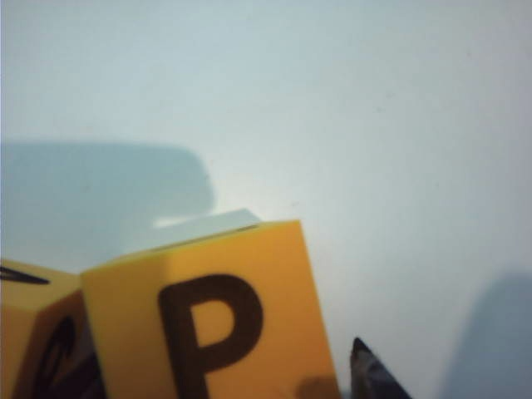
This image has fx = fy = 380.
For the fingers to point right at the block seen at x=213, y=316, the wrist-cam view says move up.
